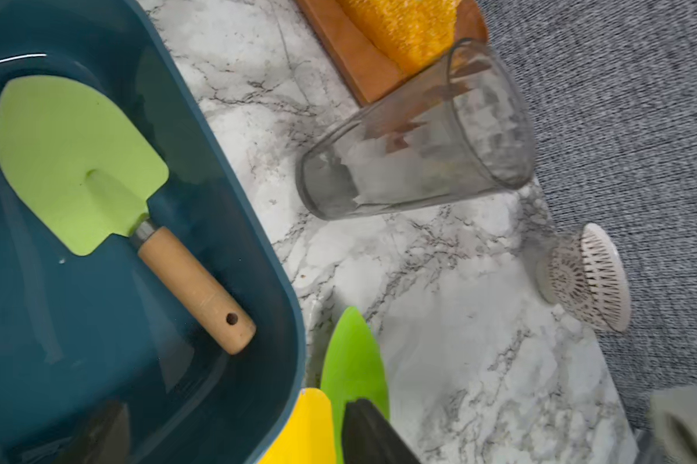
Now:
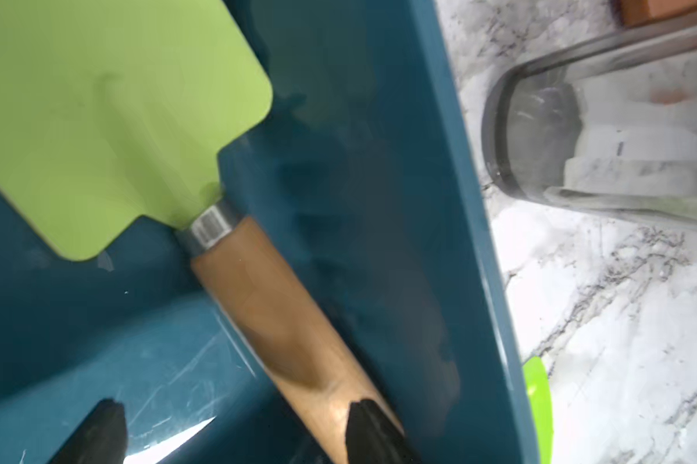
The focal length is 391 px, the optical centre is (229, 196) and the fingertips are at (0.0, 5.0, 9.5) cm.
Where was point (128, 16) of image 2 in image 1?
[100, 144]
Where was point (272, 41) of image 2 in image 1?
[165, 147]
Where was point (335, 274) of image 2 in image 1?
[212, 252]
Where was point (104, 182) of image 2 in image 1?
[93, 217]
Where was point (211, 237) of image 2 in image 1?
[145, 235]
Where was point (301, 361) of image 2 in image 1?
[195, 286]
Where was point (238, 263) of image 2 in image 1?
[159, 246]
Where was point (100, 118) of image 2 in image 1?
[90, 188]
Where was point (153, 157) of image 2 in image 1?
[115, 202]
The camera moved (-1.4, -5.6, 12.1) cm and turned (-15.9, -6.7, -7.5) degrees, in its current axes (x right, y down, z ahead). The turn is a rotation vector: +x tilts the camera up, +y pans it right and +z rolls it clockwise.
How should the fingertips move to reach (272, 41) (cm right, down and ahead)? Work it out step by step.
In image 1: (165, 147)
Lens distortion: small
Without the rotation = (165, 147) rotated by (15.9, 6.7, 7.5) degrees = (223, 25)
Disparity in x = 223 - 272 = -49 px
Pixels from centre = 223 - 229 = -6 px
Depth = (focal length · move right - pixels from centre · move ahead) / disparity = (391 · (-1.4) - (-6) · 12.1) / (-49) = (-547.4 - (-72.6)) / (-49) = -474.8 / (-49) = 9.7 cm
Right of the camera ≈ 1.1 cm
Down from the camera ≈ -3.6 cm
From the fingertips = (right, down, depth) - fingertips = (1.1, -3.6, 9.7) - (0.0, 5.0, 9.5) = (1.1, -8.6, 0.2) cm
Is that point where the fingertips would close? no
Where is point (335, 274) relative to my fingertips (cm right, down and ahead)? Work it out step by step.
In image 1: (212, 252)
Lens distortion: small
Without the rotation = (212, 252) rotated by (15.9, 6.7, 7.5) degrees = (258, 143)
Disparity in y = 143 - 274 = -131 px
Pixels from centre = 143 - 196 = -53 px
Depth = (focal length · move down - pixels from centre · move ahead) / disparity = (391 · (-5.6) - (-53) · 12.1) / (-131) = (-2189.6 - (-641.3)) / (-131) = -1548.3 / (-131) = 11.8 cm
Right of the camera ≈ 3.2 cm
Down from the camera ≈ 2.2 cm
From the fingertips = (right, down, depth) - fingertips = (3.2, 2.2, 11.8) - (0.0, 5.0, 9.5) = (3.2, -2.8, 2.3) cm
Is that point where the fingertips would close? no
